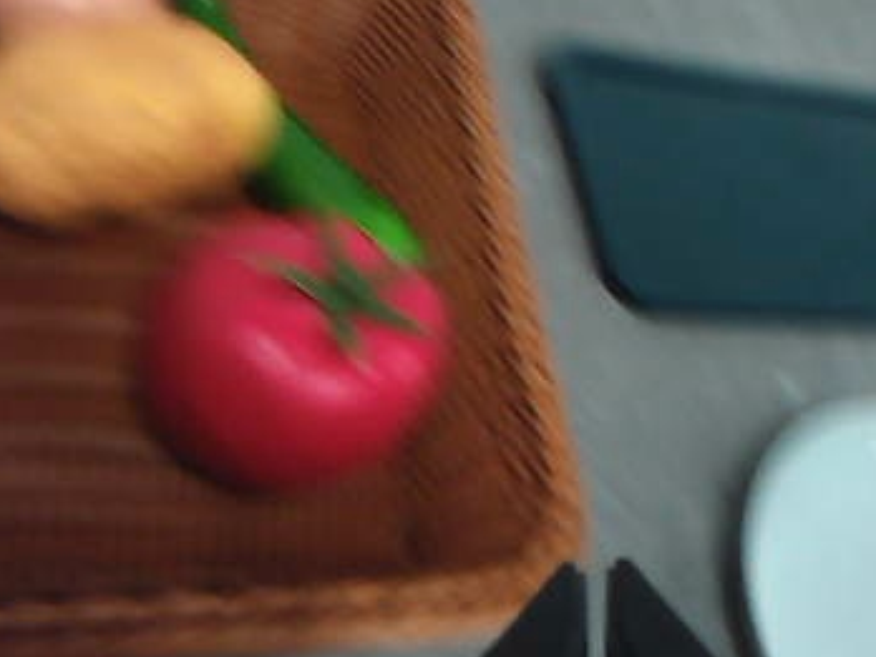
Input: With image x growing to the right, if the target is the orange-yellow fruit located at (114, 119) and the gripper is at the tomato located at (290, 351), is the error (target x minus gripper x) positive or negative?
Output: Negative
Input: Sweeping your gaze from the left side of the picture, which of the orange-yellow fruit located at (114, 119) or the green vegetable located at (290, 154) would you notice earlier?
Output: The orange-yellow fruit
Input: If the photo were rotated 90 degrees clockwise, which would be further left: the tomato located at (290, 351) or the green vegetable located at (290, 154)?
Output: The tomato
